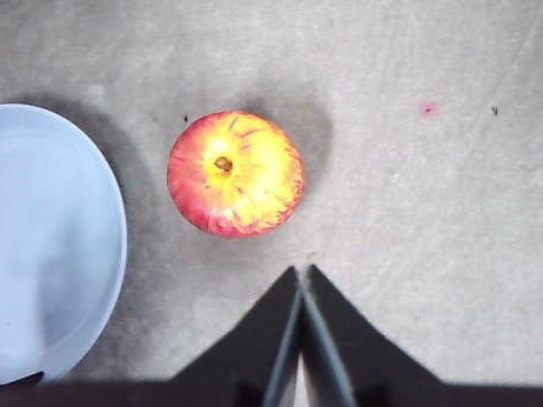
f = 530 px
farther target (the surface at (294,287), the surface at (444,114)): surface at (444,114)
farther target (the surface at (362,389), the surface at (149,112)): surface at (149,112)
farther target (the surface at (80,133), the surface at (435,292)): surface at (80,133)
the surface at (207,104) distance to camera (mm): 359
